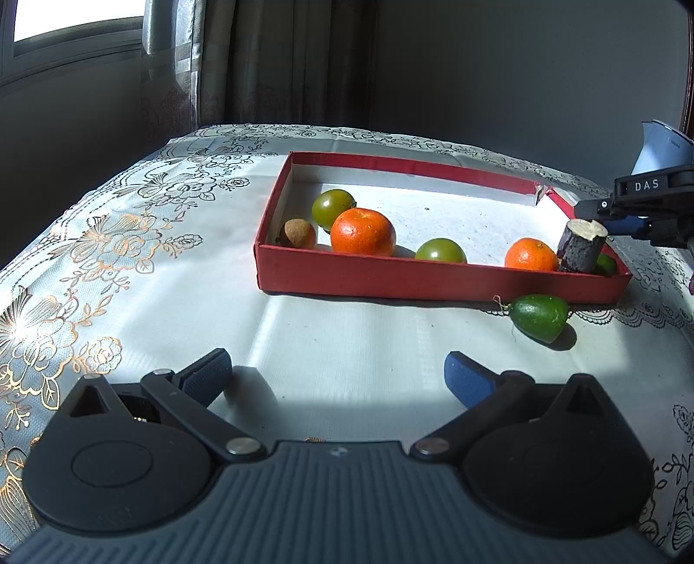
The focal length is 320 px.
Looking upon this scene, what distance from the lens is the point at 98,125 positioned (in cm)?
51.4

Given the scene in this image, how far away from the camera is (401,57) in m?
1.057

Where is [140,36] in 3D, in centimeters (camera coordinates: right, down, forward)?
(-45.5, -55.0, 48.0)

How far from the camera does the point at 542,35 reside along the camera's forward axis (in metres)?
0.788

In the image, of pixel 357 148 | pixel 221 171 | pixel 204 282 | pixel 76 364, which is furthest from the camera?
pixel 357 148

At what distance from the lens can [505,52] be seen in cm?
89.6

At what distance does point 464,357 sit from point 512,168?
1.764 feet

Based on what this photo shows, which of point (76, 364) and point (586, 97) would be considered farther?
point (586, 97)

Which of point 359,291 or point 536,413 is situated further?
point 359,291

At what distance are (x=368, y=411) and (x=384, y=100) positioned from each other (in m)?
1.308

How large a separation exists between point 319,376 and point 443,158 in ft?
1.466

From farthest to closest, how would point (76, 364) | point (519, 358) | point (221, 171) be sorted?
point (221, 171) → point (519, 358) → point (76, 364)

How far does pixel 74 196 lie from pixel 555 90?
5.164 ft

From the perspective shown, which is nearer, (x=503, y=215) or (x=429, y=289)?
(x=429, y=289)

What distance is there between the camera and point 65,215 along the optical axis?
0.262 metres

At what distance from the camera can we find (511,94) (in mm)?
978

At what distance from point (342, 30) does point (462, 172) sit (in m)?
0.937

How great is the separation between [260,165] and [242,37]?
43.4cm

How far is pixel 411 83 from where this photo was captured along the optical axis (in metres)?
1.103

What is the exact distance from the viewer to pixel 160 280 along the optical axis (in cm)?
19.5

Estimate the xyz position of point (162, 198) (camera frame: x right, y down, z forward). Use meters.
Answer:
(-0.182, -0.080, 0.293)

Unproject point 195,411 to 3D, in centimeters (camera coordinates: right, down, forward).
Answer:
(-3.7, 3.5, 7.2)

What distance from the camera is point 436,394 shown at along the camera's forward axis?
146 millimetres
